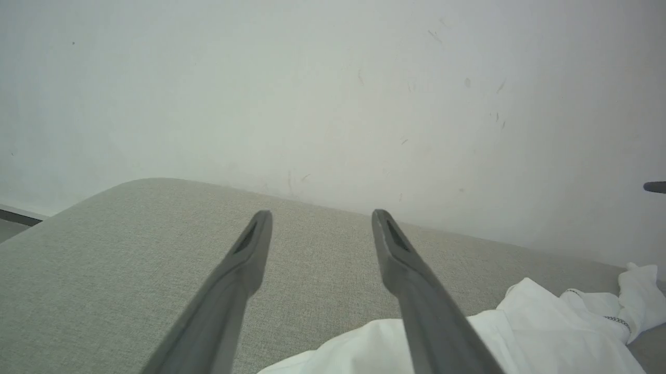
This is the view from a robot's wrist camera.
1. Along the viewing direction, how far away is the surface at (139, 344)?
approximately 194 mm
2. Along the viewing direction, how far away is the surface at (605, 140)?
approximately 474 mm
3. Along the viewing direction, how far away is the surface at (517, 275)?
approximately 324 mm
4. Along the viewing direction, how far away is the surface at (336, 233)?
approximately 358 mm
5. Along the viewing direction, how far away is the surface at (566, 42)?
approximately 401 mm
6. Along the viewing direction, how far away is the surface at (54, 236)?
approximately 295 mm
